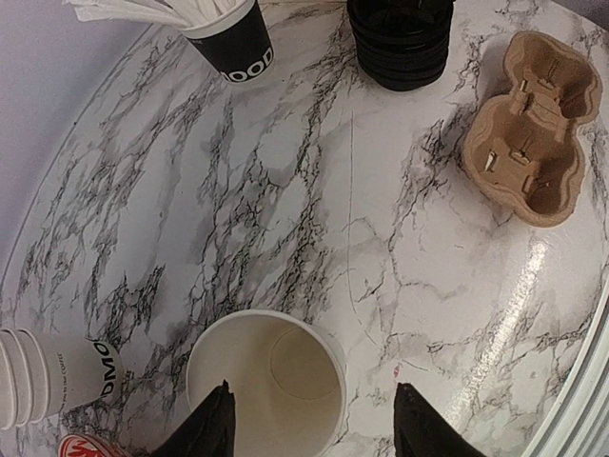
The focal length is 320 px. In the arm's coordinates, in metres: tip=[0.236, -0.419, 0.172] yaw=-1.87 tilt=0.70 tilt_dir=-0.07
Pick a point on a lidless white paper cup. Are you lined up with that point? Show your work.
Lidless white paper cup: at (83, 367)
Where the gripper would land if it went straight down: (352, 350)
Offset right in the picture ≈ -0.240 m
Offset up in the picture ≈ -0.030 m
Picture right, in the arm's axes = (cos(yaw), sin(yaw)) = (cos(-1.87), sin(-1.87)) = (-0.295, -0.956)
Picture up, in the arm's axes = (-sin(yaw), cos(yaw)) = (0.956, -0.295)
Move = offset right × picture right + offset up × picture up = -0.240 × (-0.295, -0.956) + (-0.030) × (0.956, -0.295) = (0.042, 0.238) m
Goal = tip + move = (0.236, -0.419) + (0.042, 0.238) = (0.278, -0.181) m
Distance to move = √(0.042² + 0.238²) = 0.242 m
Lined up (within 0.02 m)? 0.242 ≥ 0.02, so no
